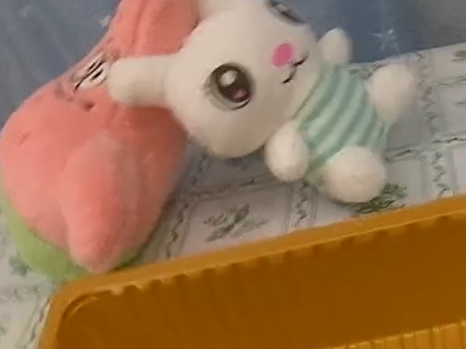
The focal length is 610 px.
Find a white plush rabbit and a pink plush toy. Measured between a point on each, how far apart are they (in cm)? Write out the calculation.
White plush rabbit: at (249, 82), depth ~ 36.5 cm
Pink plush toy: at (88, 170), depth ~ 36.8 cm
Gap in the image plane ~ 11.4 cm
Depth gap = 36.8 - 36.5 = 0.3 cm
Straight-line distance = sqrt(gap in the image plane**2 + depth gap**2) = sqrt(11.4**2 + 0.3**2) = 11.4 cm
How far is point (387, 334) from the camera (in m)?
0.31
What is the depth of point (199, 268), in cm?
30.7
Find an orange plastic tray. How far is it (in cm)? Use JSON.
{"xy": [464, 297], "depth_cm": 29.1}
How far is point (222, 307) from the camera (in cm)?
31.6
